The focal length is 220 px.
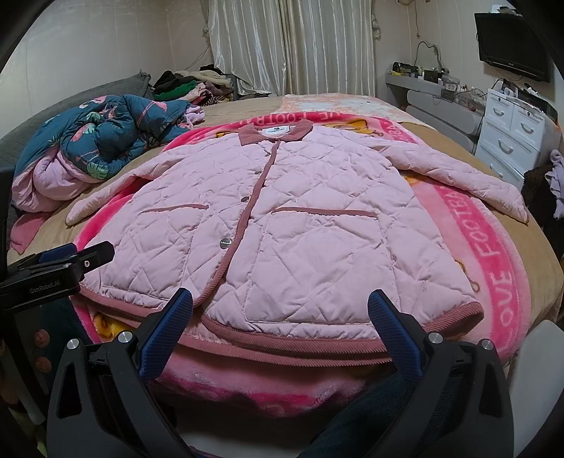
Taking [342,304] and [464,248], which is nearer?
[342,304]

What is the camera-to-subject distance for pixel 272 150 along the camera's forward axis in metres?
0.460

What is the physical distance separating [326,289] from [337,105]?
1.215 m

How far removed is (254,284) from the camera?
0.613 ft

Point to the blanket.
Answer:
[493,267]

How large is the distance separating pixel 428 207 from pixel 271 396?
358 mm

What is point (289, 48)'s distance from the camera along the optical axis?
1.937 meters

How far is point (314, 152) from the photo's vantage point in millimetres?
421

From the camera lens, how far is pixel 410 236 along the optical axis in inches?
8.14

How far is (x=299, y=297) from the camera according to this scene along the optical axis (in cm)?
16.9

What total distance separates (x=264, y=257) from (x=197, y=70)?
3054mm

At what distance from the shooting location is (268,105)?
121.4 centimetres

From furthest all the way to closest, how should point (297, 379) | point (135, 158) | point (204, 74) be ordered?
1. point (204, 74)
2. point (135, 158)
3. point (297, 379)

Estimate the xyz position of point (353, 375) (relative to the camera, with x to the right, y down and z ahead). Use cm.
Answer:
(6.3, 12.5, 15.0)

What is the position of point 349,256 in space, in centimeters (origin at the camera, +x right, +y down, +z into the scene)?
(6.6, 2.4, 19.7)

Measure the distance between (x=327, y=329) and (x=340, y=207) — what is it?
0.162 meters

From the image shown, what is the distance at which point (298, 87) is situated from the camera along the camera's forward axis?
229.8 cm

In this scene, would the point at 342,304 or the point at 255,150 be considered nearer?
the point at 342,304
